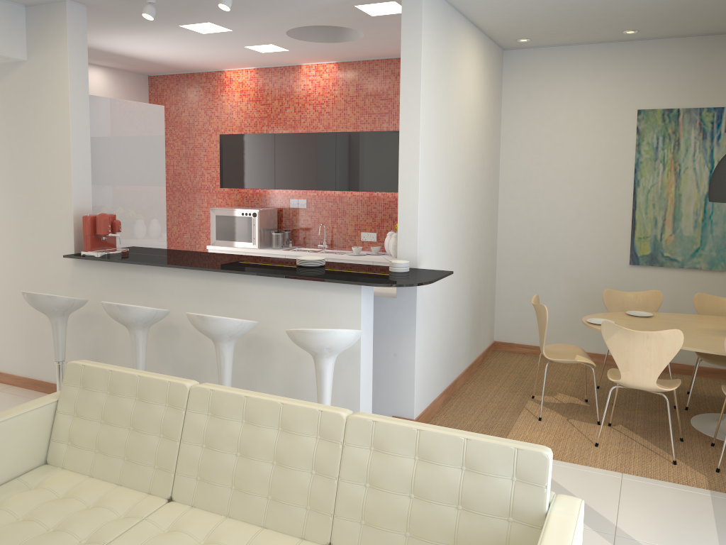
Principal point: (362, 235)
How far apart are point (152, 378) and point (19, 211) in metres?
3.18

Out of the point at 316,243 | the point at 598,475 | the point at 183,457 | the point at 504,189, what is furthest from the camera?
the point at 316,243

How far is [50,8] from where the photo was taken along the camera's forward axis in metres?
4.94

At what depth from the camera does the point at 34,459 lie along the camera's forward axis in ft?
9.87

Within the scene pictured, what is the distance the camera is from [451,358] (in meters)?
5.37

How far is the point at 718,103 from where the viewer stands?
227 inches

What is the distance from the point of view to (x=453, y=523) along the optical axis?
2.23 metres

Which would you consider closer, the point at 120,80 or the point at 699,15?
the point at 699,15

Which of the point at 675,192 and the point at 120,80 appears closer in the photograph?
the point at 675,192

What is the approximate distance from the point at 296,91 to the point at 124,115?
2459mm

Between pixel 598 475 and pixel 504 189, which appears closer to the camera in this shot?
pixel 598 475

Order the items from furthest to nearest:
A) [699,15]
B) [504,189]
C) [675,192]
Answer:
[504,189] > [675,192] > [699,15]

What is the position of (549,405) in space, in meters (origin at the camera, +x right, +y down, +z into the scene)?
(1.54, 1.40, 5.19)

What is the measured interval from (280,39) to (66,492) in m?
4.61

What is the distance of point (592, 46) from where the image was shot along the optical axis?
617 centimetres

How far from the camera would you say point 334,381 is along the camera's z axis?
4.12 metres

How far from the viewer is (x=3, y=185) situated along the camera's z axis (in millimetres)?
5341

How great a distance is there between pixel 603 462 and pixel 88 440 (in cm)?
317

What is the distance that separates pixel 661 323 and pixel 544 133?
2320mm

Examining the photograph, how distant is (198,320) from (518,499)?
7.56 feet

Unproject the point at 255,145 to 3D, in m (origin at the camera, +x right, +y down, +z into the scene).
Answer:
(-1.29, -1.07, 7.51)

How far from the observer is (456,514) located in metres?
2.24

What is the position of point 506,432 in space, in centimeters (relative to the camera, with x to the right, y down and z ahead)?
(106, 145, 463)
